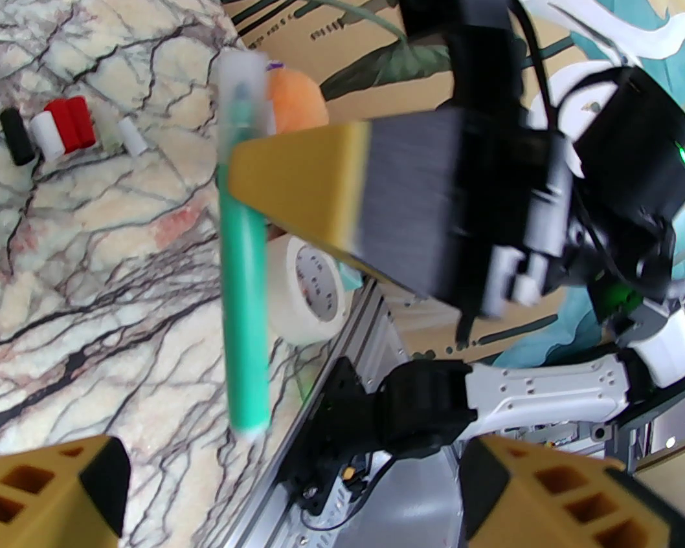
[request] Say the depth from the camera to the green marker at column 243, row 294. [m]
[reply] About 0.130 meters.
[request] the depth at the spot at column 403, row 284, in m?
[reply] About 0.122 meters.
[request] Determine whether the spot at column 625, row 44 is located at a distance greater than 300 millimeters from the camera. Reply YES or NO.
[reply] YES.
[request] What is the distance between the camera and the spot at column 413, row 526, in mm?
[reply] About 555 millimeters.
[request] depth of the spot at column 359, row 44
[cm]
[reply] About 56.5 centimeters.
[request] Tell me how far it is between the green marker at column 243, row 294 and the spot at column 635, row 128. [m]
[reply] About 0.172 meters.
